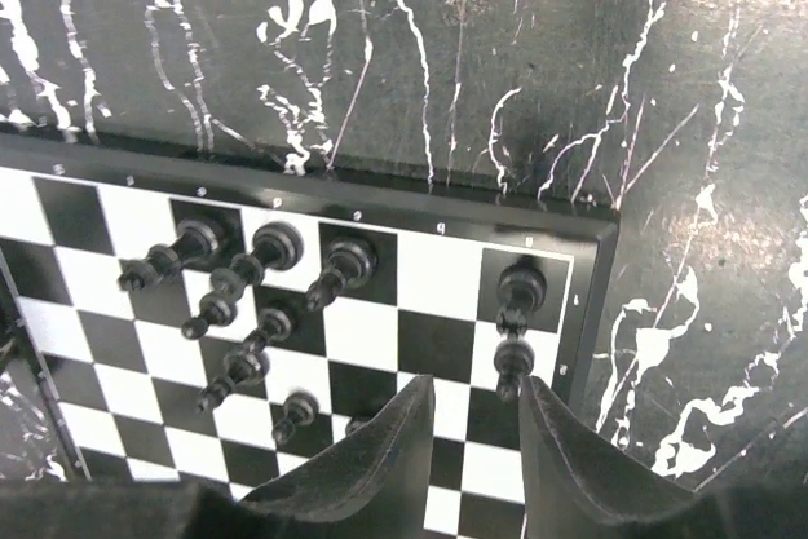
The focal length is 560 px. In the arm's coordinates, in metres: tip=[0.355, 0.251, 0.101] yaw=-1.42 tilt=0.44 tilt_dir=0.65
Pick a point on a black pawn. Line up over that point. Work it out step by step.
Black pawn: pixel (349, 257)
Where the gripper would land: (515, 293)
Gap right in the image ≈ -0.059 m
Gap up in the image ≈ 0.011 m
Image right, in the arm's axes = (cos(yaw), sin(yaw)) = (cos(-1.42), sin(-1.42)) = (0.150, -0.989)
Image up, in the arm's axes = (-sin(yaw), cos(yaw)) = (0.989, 0.150)
Move = gap right × image right + gap up × image up = -0.059 × (0.150, -0.989) + 0.011 × (0.989, 0.150) = (0.002, 0.060) m
Goal = tip + move = (0.355, 0.251) + (0.002, 0.060) = (0.357, 0.311) m
Distance to move = √(0.002² + 0.060²) = 0.060 m
Already lined up (within 0.02 m)? 0.060 ≥ 0.02, so no
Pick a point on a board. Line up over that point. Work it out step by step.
Board: pixel (71, 206)
Where the gripper would land: (515, 293)
Gap right in the image ≈ -0.186 m
Gap up in the image ≈ 0.020 m
Image right, in the arm's axes = (cos(yaw), sin(yaw)) = (cos(-1.42), sin(-1.42)) = (0.150, -0.989)
Image up, in the arm's axes = (-sin(yaw), cos(yaw)) = (0.989, 0.150)
Move = gap right × image right + gap up × image up = -0.186 × (0.150, -0.989) + 0.020 × (0.989, 0.150) = (-0.008, 0.187) m
Goal = tip + move = (0.355, 0.251) + (-0.008, 0.187) = (0.347, 0.438) m
Distance to move = √((-0.008)² + 0.187²) = 0.187 m
Already lined up (within 0.02 m)? 0.187 ≥ 0.02, so no
